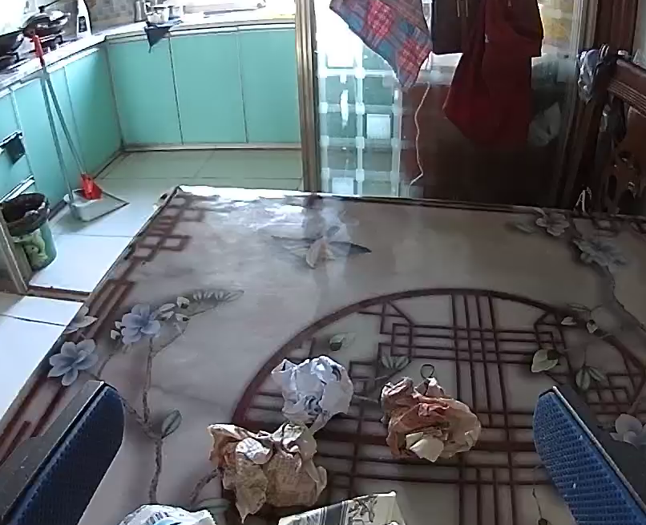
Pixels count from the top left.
Need depth of the surface at (x=305, y=439) from the camera.
36.9 centimeters.
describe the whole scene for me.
a gripper with blue textured pads is held over a glossy table printed with flowers and dark lattice patterns, with a few crumpled balls of paper in front of it. behind the table there's a kitchen with mint green cabinets, and a broom, dustpan and bin stand on the tiled floor to the left. some cloths and bags hang by a glass partition at the back.
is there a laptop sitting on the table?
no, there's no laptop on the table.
Range to the surface at (x=206, y=151)?
279.4 centimeters.
How much is the distance from the patterned table at (x=482, y=264) to the surface at (x=333, y=206)?
23.7 centimeters.
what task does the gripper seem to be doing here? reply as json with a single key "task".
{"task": "picking up crumpled paper from a table"}
